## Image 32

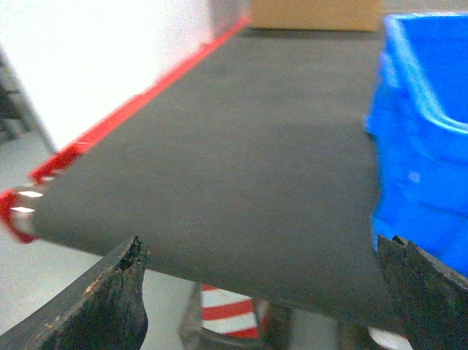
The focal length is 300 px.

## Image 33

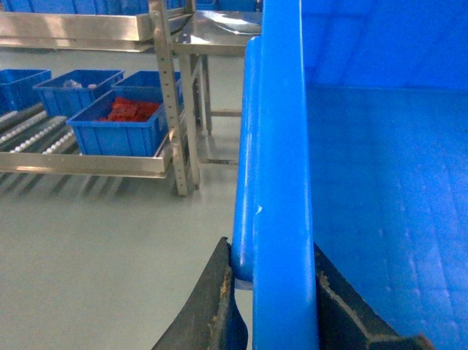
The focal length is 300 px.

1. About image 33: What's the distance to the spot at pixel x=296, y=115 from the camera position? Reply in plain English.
90 mm.
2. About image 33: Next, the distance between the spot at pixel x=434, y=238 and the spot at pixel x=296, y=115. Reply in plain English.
212 mm
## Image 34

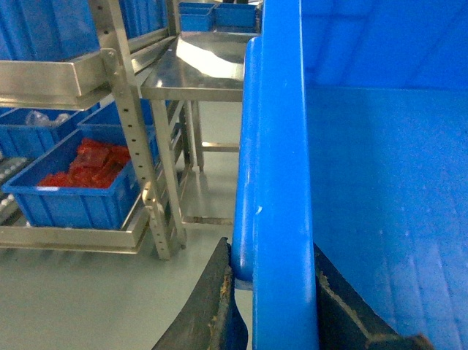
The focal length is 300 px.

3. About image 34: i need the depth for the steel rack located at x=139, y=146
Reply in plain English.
899 mm from the camera.
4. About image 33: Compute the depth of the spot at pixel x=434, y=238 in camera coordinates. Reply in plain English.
Around 237 mm.
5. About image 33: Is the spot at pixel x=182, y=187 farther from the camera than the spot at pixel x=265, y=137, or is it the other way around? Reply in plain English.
My answer is the spot at pixel x=182, y=187.
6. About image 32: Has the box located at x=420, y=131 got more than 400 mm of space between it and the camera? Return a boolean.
False
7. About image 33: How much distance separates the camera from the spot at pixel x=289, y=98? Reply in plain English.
93 mm, roughly.
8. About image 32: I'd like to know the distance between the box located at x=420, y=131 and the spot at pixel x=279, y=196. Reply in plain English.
Straight line: 210 mm.
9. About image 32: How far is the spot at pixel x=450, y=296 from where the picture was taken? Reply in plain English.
Its depth is about 72 mm.
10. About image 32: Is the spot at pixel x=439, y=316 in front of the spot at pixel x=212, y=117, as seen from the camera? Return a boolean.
True
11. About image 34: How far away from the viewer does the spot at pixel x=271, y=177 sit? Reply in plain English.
82 mm from the camera.
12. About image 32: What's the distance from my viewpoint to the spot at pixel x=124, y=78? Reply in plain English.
The depth is 677 mm.
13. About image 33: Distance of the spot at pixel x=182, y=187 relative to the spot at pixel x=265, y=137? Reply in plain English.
About 1486 mm apart.
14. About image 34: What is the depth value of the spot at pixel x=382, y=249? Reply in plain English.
The depth is 234 mm.
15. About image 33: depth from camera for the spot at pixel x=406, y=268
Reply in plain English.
Somewhere near 227 mm.
